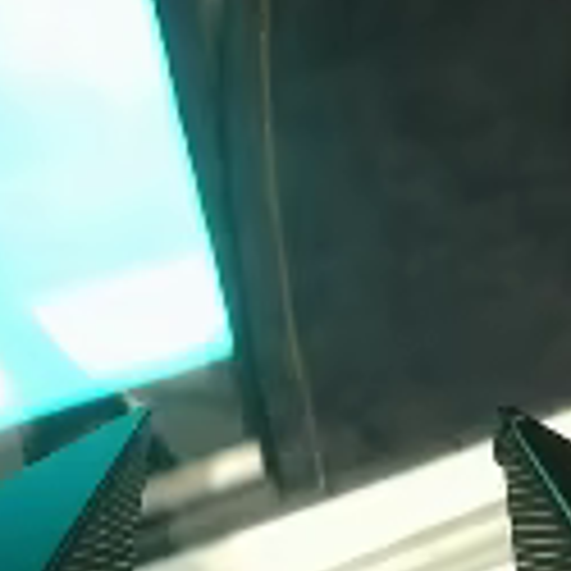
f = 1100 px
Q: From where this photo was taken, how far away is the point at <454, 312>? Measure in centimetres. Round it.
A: about 39cm
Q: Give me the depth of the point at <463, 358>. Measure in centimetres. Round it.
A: about 40cm
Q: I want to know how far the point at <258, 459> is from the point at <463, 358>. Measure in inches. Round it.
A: about 3in
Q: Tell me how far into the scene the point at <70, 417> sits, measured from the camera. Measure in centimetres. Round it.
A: about 36cm
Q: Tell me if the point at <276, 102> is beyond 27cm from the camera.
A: yes
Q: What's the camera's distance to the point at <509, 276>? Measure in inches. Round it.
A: about 15in
